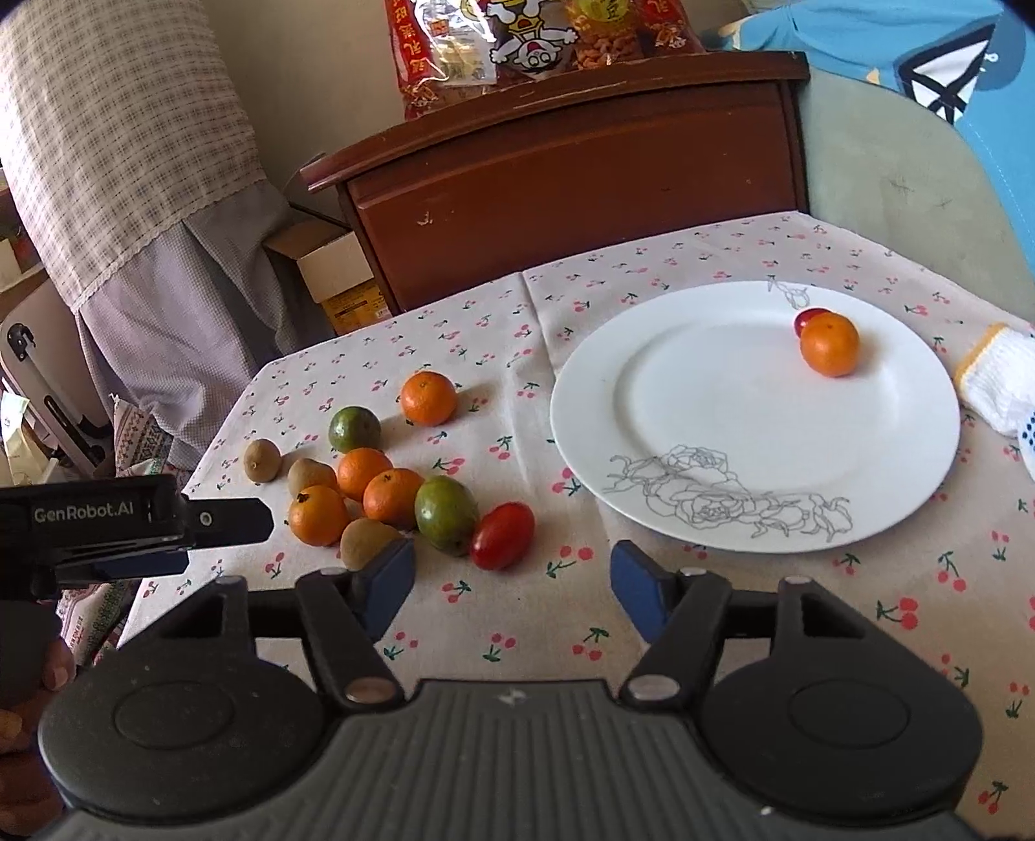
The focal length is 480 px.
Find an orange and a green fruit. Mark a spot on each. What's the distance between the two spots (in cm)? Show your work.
Orange: pixel (828, 334), depth ~ 19.1 cm
Green fruit: pixel (444, 506), depth ~ 19.3 cm
Offset in the image plane ~ 19.5 cm
Depth offset = 19.3 - 19.1 = 0.2 cm
Distance = sqrt(offset in the image plane**2 + depth offset**2) = sqrt(19.5**2 + 0.2**2) = 19.5 cm
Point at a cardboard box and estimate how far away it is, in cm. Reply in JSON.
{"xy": [325, 252], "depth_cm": 56.2}
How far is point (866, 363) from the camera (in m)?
0.20
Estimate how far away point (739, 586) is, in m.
0.15
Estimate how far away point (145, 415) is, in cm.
49.3
